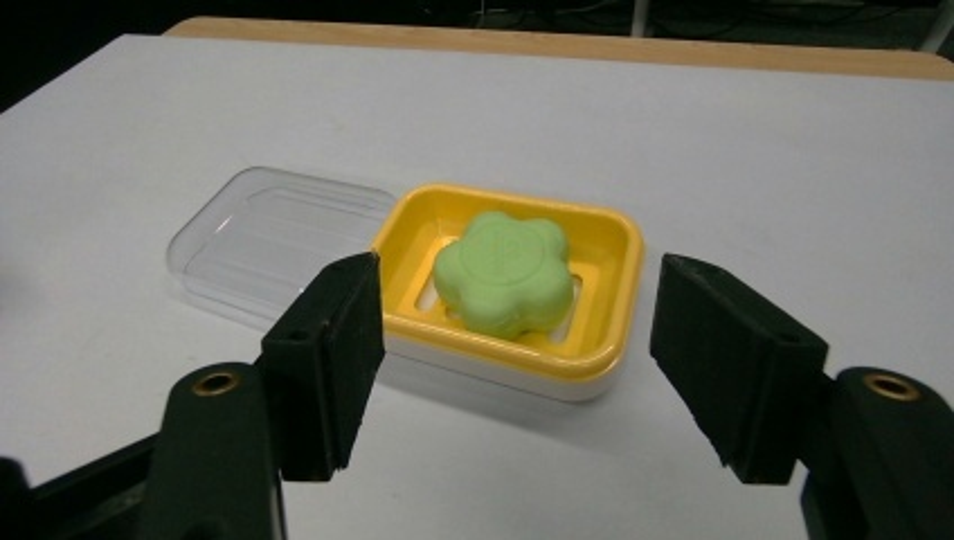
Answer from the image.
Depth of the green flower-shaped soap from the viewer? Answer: approximately 8.3 in
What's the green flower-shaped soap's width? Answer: approximately 2.5 in
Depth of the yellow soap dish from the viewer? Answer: approximately 7.9 in
